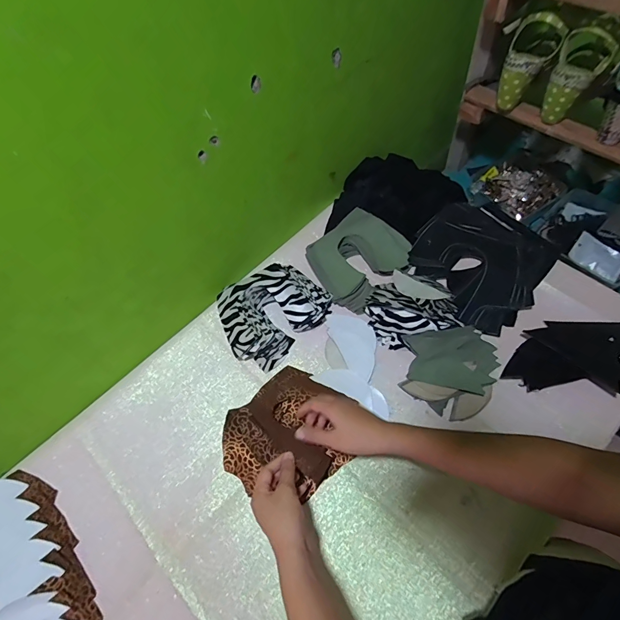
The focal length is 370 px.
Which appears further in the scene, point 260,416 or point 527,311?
point 527,311

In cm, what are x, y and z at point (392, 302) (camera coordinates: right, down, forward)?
(13.5, -1.2, 60.9)

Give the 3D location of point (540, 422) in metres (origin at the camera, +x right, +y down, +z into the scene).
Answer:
(0.343, 0.167, 0.547)

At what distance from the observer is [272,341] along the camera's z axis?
61.8 cm

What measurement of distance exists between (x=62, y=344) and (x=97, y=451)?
0.598 feet

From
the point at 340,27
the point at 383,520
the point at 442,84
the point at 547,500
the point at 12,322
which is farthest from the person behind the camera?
the point at 442,84

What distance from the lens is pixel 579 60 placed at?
0.70 m

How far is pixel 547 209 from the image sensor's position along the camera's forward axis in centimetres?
80.9

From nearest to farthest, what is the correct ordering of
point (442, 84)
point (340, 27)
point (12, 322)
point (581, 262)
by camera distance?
point (12, 322) → point (340, 27) → point (581, 262) → point (442, 84)

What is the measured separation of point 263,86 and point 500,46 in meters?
0.48

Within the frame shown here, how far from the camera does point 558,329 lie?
590mm

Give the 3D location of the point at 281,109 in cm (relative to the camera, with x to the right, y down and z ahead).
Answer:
(-4.1, -29.0, 53.6)

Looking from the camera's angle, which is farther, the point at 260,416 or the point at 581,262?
the point at 581,262

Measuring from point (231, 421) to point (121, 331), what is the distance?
0.715ft

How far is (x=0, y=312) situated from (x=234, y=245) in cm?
34.2

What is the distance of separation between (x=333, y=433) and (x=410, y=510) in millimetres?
170

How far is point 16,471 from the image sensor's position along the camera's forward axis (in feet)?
1.90

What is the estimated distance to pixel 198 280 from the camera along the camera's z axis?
630mm

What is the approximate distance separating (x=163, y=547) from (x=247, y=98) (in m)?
0.62

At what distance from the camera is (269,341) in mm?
612

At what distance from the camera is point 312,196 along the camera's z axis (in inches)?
28.73

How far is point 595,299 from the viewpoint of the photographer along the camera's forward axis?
605 millimetres

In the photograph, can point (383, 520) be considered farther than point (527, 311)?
No
